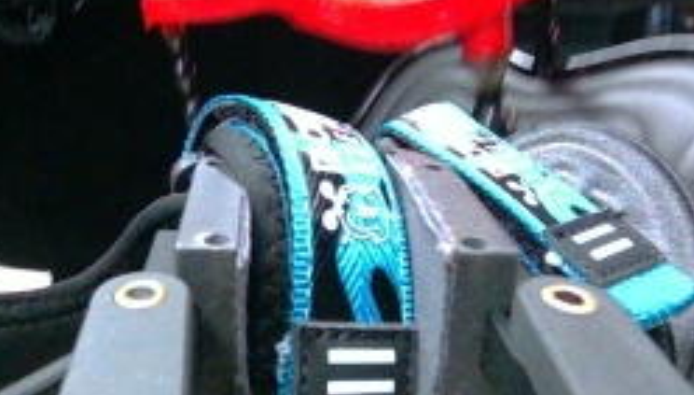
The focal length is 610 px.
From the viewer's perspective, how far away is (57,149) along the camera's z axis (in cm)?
120.0

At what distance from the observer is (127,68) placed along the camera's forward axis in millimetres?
1246

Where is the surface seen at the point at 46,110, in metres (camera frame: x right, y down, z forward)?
(-0.616, -0.176, 1.162)

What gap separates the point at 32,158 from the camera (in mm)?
1171

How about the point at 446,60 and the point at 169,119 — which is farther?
the point at 169,119

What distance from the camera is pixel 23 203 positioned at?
3.883ft

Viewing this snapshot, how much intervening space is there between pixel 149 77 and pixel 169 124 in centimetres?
12.0

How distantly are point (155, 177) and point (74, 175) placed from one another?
18.8 cm

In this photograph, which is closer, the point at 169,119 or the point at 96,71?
the point at 96,71

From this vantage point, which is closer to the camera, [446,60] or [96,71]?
[446,60]

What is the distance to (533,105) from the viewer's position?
427 millimetres

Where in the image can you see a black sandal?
(326, 236)

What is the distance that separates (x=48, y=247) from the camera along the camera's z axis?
1.242 m

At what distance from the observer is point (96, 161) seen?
1.259 meters

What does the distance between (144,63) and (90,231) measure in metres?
0.391

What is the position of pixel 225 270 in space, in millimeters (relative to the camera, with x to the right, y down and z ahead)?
(-16, 9, 78)

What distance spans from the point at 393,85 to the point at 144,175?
94.9cm

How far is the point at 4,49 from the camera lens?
107.6 centimetres
